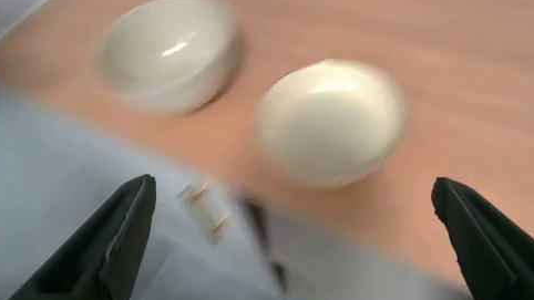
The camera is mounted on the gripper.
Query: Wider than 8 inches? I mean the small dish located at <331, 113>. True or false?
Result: False.
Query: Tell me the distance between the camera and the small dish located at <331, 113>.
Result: Approximately 13.6 inches.
